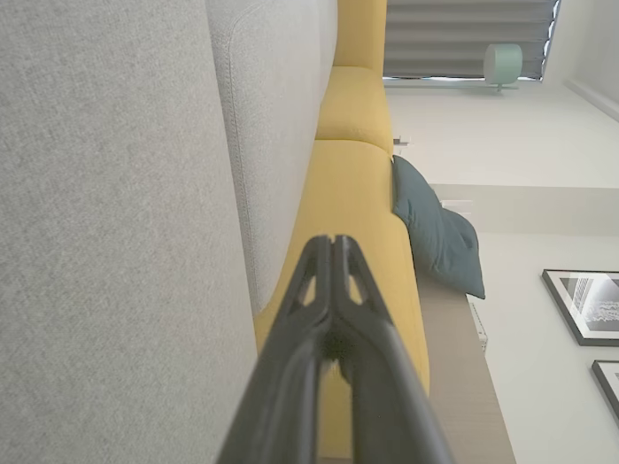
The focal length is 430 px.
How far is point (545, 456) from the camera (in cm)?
121.2
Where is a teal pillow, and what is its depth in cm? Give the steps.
Position in the image: (438, 233)
Endpoints: (412, 165), (463, 292)
Size in pixels = √((463 − 412)² + (292 − 165)²) = 137 px
Real size ≈ 47.3 cm
Distance from the camera = focal length × real size ÷ size in pixels = 430 × 47.3 ÷ 137 = 148.5 cm
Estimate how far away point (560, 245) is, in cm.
211.8
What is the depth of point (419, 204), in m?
1.37
